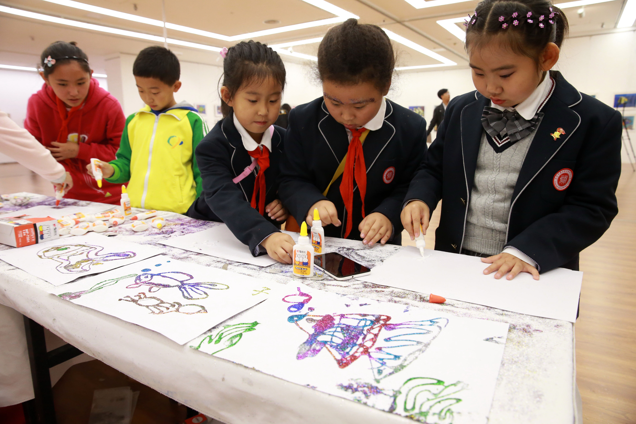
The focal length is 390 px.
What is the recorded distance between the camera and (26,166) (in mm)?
1396

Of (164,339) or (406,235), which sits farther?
(406,235)

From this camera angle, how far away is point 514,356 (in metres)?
0.53

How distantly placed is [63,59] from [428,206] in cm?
172

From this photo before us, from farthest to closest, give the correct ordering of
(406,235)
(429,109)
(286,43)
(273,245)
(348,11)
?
(429,109), (286,43), (348,11), (406,235), (273,245)

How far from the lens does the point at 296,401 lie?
0.48 m

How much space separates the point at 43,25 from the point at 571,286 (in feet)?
24.1

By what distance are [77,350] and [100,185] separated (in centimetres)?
61

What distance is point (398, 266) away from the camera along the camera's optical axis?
91 centimetres

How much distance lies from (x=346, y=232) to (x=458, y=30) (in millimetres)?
6424

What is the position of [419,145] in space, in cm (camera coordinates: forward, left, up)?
(121, -32, 21)

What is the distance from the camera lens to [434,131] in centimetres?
896

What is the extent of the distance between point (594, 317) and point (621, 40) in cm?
772

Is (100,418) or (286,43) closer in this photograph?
(100,418)

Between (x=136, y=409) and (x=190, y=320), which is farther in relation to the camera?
(x=136, y=409)

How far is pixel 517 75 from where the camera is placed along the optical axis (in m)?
0.84

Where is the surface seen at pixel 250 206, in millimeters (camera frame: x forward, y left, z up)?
(1087, 189, 16)

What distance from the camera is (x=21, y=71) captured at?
1029cm

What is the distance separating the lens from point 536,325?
24.3 inches

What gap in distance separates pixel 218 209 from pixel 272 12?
17.1 feet

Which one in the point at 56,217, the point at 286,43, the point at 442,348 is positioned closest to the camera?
the point at 442,348

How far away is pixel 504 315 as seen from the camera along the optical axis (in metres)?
0.66

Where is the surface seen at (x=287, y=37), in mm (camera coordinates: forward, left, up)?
(6941, 554, 3135)
